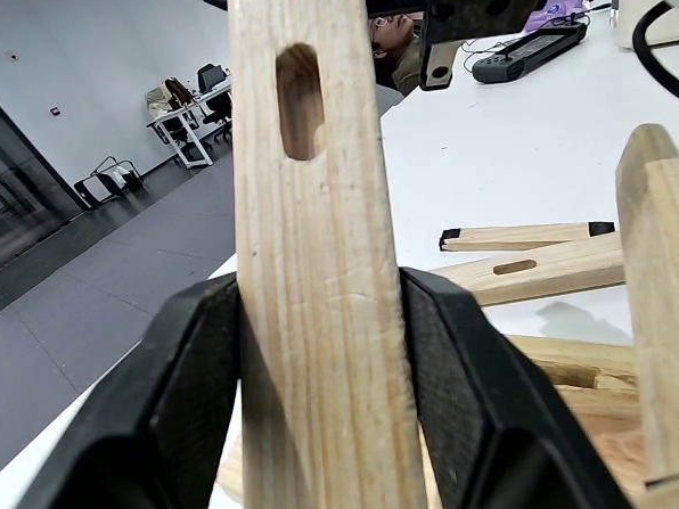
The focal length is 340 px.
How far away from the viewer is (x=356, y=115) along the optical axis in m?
0.095

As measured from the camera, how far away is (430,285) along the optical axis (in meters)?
0.076

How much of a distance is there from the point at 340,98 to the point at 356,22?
2.3 centimetres

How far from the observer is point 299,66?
10.5 centimetres

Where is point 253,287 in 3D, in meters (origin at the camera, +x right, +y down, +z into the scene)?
(-0.021, 0.008, 0.085)

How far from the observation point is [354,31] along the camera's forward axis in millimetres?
99

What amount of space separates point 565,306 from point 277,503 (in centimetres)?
24.7

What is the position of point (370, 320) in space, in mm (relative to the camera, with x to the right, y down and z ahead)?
(7, 16, 80)

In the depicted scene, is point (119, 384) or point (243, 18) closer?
point (119, 384)

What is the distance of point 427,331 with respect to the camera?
0.071 meters

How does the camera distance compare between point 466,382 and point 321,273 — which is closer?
point 466,382

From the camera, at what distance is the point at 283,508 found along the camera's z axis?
73 mm

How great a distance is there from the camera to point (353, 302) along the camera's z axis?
82 millimetres

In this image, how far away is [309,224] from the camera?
3.46 inches

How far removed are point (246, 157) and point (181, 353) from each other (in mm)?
55

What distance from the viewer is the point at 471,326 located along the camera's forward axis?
63 mm

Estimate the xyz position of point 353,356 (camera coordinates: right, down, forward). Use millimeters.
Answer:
(3, 24, 78)

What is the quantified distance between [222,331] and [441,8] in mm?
136

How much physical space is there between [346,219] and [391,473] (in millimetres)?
59

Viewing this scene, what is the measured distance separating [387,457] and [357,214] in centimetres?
5.7

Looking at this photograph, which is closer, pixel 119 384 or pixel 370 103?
pixel 119 384
